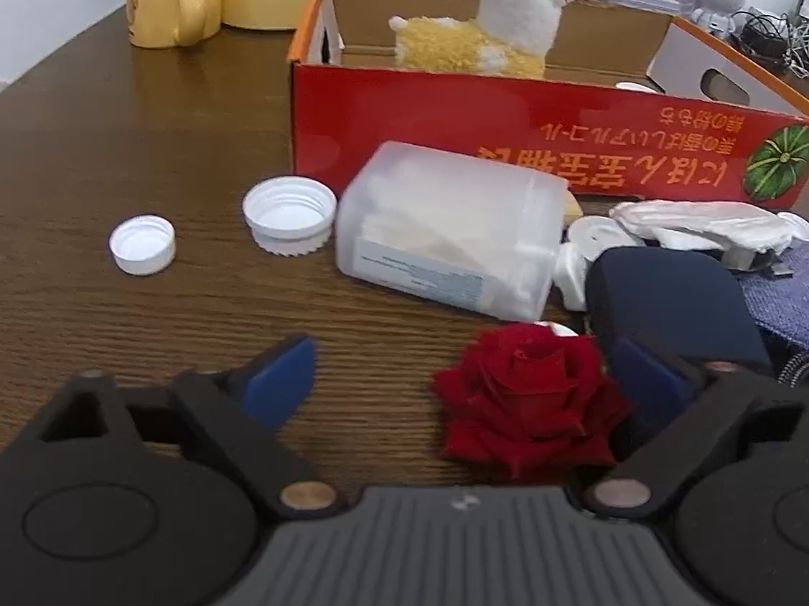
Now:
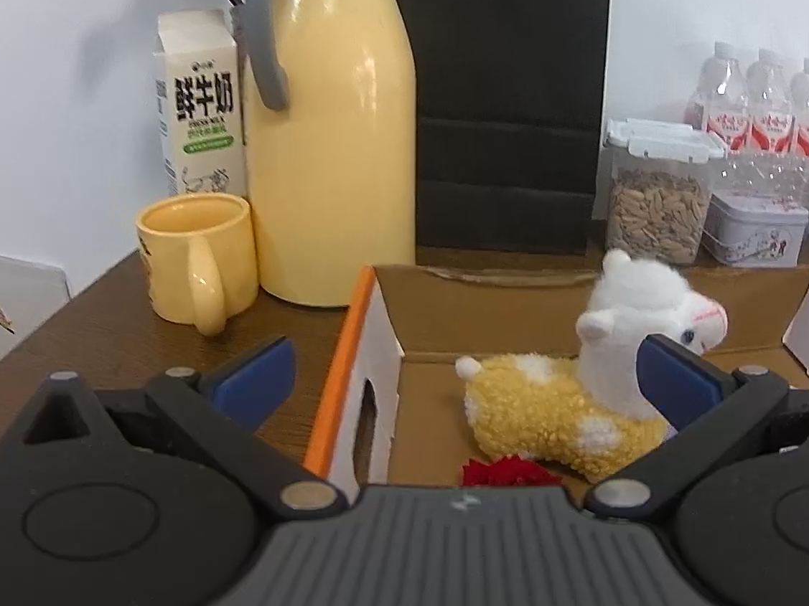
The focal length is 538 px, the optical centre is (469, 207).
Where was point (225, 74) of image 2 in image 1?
out of view
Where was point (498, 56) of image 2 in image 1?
out of view
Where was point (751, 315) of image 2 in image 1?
[618, 46]
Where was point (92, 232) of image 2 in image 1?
[42, 35]
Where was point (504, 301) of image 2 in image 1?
[423, 5]
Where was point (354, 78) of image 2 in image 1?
out of view
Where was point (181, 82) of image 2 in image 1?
out of view
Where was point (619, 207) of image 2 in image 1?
out of view
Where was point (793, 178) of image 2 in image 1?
out of view
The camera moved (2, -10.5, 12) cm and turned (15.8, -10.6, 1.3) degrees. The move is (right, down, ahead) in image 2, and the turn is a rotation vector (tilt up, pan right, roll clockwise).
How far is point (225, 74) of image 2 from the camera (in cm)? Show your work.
In image 1: out of view, so can't triangulate
Depth by eye ≈ 45.5 cm
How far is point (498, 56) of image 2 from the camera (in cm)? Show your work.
In image 1: out of view, so can't triangulate
Depth by eye ≈ 48.6 cm
